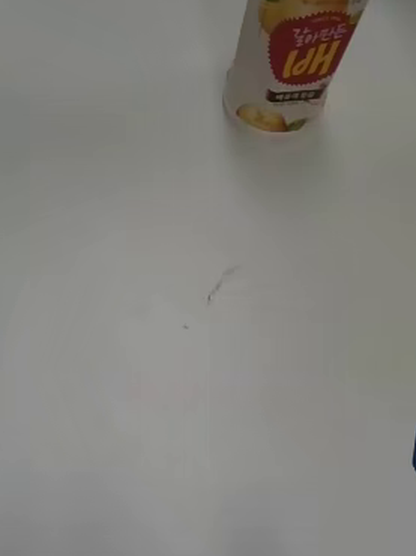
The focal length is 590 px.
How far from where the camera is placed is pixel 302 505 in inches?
12.32

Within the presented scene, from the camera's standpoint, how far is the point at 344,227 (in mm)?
380

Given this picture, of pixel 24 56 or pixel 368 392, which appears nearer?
pixel 368 392

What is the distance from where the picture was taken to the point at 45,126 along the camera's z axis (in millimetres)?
369

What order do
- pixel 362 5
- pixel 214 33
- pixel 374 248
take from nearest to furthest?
pixel 362 5 → pixel 374 248 → pixel 214 33

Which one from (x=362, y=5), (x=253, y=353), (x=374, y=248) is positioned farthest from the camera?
(x=374, y=248)

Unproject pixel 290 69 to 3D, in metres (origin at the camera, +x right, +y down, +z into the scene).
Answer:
(0.046, -0.117, 0.332)

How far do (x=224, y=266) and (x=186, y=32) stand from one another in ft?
0.594

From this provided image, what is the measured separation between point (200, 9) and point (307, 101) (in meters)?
0.128

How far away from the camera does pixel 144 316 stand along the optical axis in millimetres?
336

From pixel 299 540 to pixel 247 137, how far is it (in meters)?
0.247

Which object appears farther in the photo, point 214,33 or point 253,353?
point 214,33

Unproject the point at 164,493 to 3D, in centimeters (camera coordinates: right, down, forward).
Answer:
(-2.2, 11.1, 30.2)

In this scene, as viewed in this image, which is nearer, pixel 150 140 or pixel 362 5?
pixel 362 5

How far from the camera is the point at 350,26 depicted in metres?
0.306

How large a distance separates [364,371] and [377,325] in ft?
0.101

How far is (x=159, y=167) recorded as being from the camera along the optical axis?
373mm

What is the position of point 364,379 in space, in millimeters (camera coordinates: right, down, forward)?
(90, 59, 344)

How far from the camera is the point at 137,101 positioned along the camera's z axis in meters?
0.389

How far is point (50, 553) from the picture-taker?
0.281 meters

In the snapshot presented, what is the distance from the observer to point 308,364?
13.48 inches

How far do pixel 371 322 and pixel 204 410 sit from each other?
116mm

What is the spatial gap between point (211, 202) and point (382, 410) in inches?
6.32
